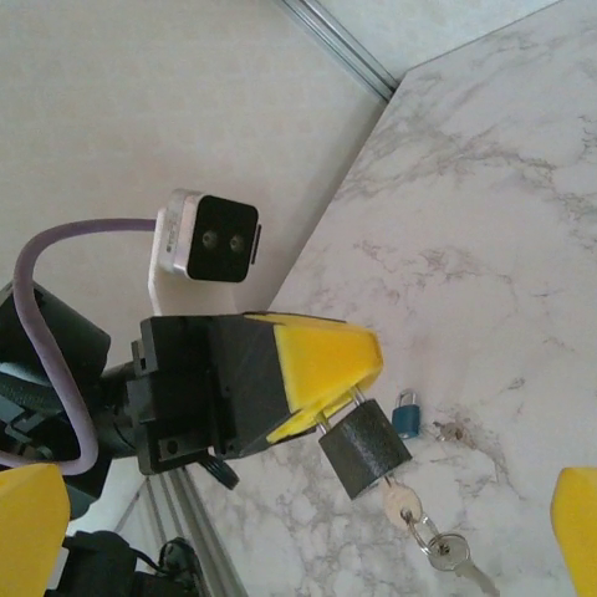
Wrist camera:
- Adding atmospheric haze in post, where far objects fade toward gray, which of the blue padlock seen at (406, 414) or the black padlock seen at (367, 452) would fade more toward gray?
- The blue padlock
- Judged from the camera's view, is the sentence 'the blue padlock seen at (406, 414) is not on the gripper's left' false or true?
- True
- Judging sizes from this photo as if everything were the same distance away, would you underestimate or overestimate the size of the black padlock seen at (367, 452) relative to the blue padlock seen at (406, 414)?
- Overestimate
- Which side of the blue padlock seen at (406, 414) is its far side from the gripper, right or left, as the camera sees it?
- Right
